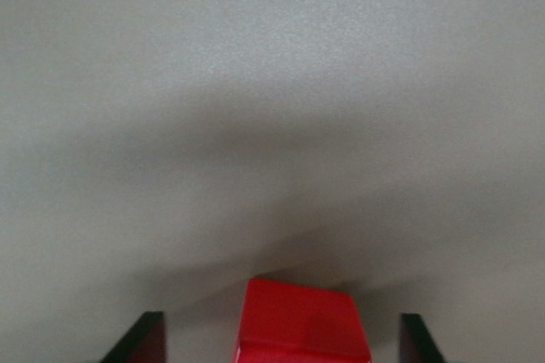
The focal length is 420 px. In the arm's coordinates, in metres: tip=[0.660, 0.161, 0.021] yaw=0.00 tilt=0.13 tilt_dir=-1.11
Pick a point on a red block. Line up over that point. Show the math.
Red block: at (298, 352)
Spot straight below the gripper: (283, 325)
Gap right in the picture ≈ 0.006 m
Gap up in the picture ≈ 0.000 m
Picture right, in the arm's axes = (cos(yaw), sin(yaw)) = (cos(0.00), sin(0.00)) = (1.000, 0.000)
Picture up, in the arm's axes = (-sin(yaw), cos(yaw)) = (0.000, 1.000)
Move = gap right × picture right + gap up × picture up = 0.006 × (1.000, 0.000) + 0.000 × (0.000, 1.000) = (0.006, 0.000) m
Target = tip + move = (0.660, 0.161) + (0.006, 0.000) = (0.666, 0.161) m
Length of the move = √(0.006² + 0.000²) = 0.006 m
Lined up before the move (within 0.02 m)? 0.006 < 0.02, so yes
